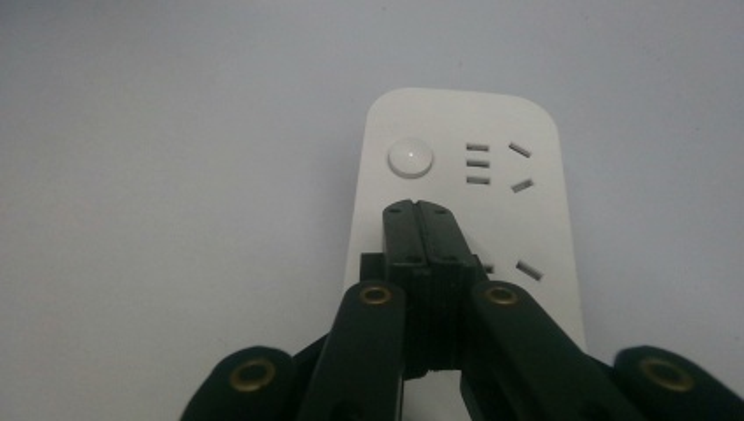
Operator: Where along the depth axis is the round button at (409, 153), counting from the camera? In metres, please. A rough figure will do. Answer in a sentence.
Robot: From the lens, the round button at (409, 153) is about 0.14 m away.
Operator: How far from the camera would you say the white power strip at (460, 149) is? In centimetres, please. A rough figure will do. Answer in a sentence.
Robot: The depth of the white power strip at (460, 149) is 14 cm.
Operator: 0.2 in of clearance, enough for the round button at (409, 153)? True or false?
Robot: False.
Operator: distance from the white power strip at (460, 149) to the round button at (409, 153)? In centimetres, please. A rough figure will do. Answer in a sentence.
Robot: The straight-line distance between the white power strip at (460, 149) and the round button at (409, 153) is 2 cm.
